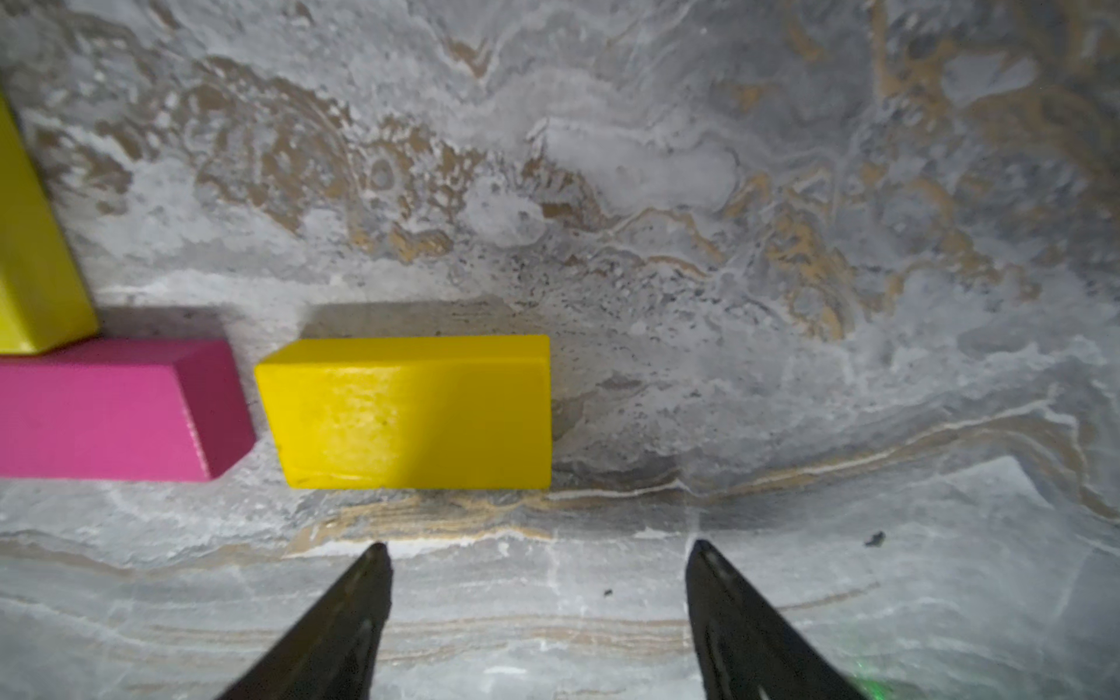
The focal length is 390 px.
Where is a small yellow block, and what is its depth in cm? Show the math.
Position in the image: (387, 412)
Endpoints: (266, 412), (550, 412)
Apparent size = 550 - 266 = 284 px
Real size ≈ 6.1 cm
Depth = focal length * real size / apparent size = 390 * 6.1 / 284 = 8.4 cm
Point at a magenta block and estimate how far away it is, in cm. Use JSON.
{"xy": [111, 409], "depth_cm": 8.6}
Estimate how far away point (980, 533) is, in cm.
10.7
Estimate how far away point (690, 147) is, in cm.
7.9
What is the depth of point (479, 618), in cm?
12.4
